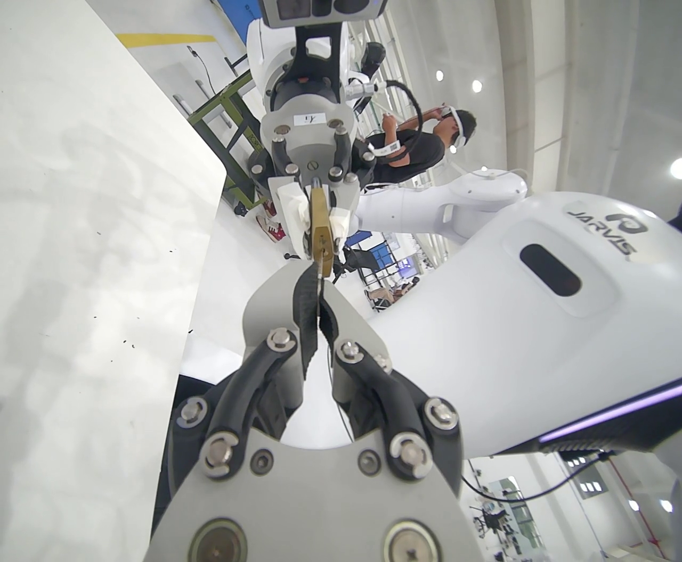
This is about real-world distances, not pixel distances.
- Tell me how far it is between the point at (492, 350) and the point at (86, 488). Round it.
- ~36 centimeters
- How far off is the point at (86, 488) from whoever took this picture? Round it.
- ~17 centimeters
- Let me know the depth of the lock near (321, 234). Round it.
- ~14 centimeters
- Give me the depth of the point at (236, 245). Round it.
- ~179 centimeters
